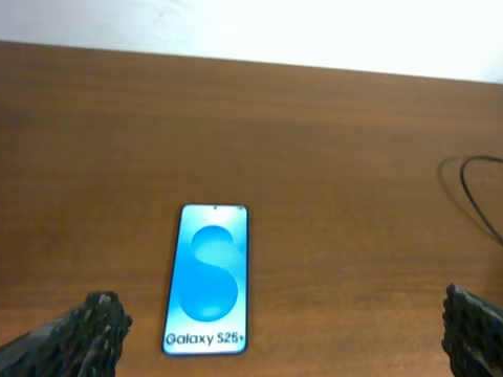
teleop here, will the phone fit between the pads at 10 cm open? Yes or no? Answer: yes
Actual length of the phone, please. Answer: close to 15.5 cm
